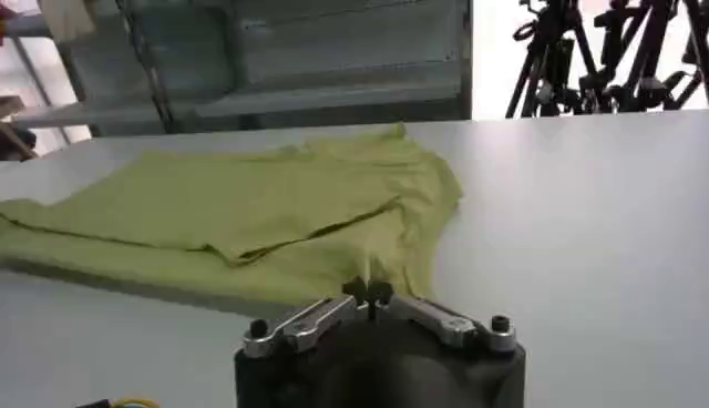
<question>What depth would a depth sensor at the camera report for the spot at (687, 350)? (Unit: meters) Answer in a sentence.</question>
<answer>The depth of the spot at (687, 350) is 0.186 m.</answer>
<question>How much distance separates the camera from the spot at (615, 53)? (Unit: meters) Answer in a sentence.</question>
<answer>From where the picture was taken, the spot at (615, 53) is about 1.003 m away.</answer>
<question>Tell me the distance from the camera to the spot at (188, 40). (Unit: meters) Answer in a sentence.</question>
<answer>The distance from the camera to the spot at (188, 40) comes out to 1.283 m.</answer>
<question>Is the distance from the camera to the spot at (688, 240) greater than the distance to the spot at (234, 81)? Reply YES or NO.</question>
<answer>NO</answer>
<question>Judging from the image, how far is the spot at (615, 53) from the spot at (688, 240)? (Unit: meters) Answer in a sentence.</question>
<answer>The segment joining the spot at (615, 53) and the spot at (688, 240) has a length of 0.995 m.</answer>
